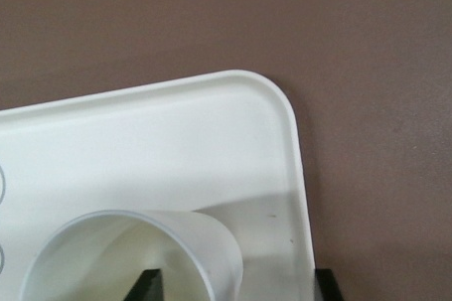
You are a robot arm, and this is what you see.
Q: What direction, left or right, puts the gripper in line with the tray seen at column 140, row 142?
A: left
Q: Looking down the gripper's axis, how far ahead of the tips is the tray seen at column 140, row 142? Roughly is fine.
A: 7 cm
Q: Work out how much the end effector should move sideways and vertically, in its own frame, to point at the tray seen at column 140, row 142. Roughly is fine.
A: 6 cm left and 5 cm up
